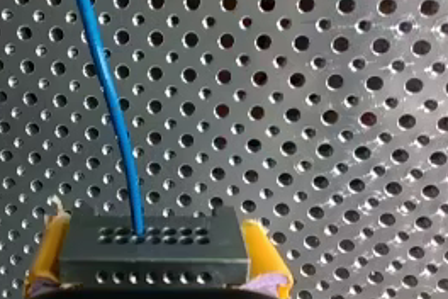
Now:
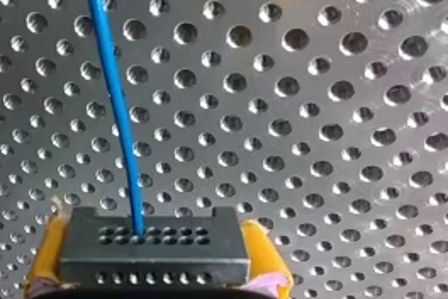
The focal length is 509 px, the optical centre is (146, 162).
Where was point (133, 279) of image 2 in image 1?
moved
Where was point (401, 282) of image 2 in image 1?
out of view
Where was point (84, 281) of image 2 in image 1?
on the gripper
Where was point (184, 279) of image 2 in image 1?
moved
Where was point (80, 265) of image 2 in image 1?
on the gripper
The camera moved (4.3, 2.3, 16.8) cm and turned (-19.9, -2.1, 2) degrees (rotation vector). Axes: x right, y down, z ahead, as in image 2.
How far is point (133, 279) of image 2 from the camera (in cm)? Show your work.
Same point in image 1: it moved, so can't triangulate
Depth by eye ≈ 11.0 cm
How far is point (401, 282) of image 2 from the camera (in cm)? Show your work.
Same point in image 1: out of view, so can't triangulate
Depth by eye ≈ 26.4 cm
